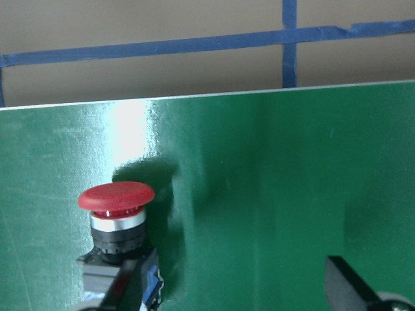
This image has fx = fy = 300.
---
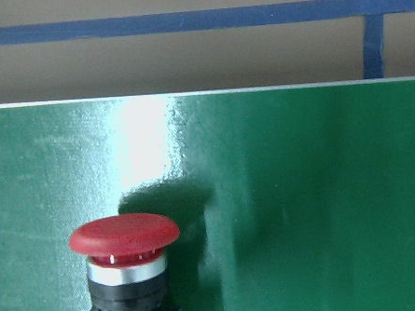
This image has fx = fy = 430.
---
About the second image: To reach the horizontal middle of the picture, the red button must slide right.
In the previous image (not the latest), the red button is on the left.
